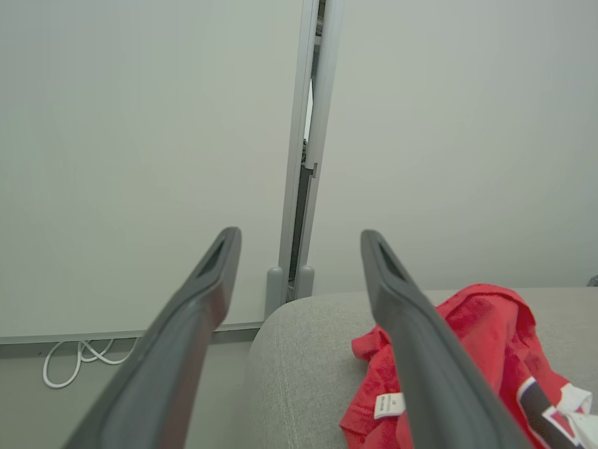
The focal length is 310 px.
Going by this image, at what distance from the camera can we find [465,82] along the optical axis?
67.1 cm

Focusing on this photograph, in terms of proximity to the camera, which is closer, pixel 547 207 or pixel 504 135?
pixel 504 135

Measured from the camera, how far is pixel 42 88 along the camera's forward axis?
0.510 meters

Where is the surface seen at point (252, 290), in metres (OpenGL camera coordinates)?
(-0.116, -0.163, -0.760)

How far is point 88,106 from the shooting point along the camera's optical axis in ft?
1.763

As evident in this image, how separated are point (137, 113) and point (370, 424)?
602mm

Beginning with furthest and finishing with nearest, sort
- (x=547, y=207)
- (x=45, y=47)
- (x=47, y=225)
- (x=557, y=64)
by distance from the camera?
(x=547, y=207) > (x=557, y=64) > (x=47, y=225) > (x=45, y=47)

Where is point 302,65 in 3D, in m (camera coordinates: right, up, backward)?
(0.006, 0.312, -0.594)

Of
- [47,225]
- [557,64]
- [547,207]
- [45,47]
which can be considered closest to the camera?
[45,47]

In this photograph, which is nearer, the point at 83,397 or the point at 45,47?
the point at 45,47

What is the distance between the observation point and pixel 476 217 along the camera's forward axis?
83.0cm

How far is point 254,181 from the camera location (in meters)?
0.657

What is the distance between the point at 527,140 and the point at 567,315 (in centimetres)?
52.3

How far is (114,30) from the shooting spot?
50.4 cm

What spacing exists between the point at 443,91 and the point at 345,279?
1.678ft

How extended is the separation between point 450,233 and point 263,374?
67.3 cm

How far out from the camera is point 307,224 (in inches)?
28.63

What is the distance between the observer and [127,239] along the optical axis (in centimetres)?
64.2

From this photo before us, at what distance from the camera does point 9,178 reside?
0.548 meters

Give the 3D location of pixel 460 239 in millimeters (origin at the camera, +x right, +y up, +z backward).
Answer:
(453, -41, -846)

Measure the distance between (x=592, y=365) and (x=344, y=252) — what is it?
0.510 meters

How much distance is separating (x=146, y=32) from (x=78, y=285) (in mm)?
528

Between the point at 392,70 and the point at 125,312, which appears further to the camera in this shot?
the point at 125,312
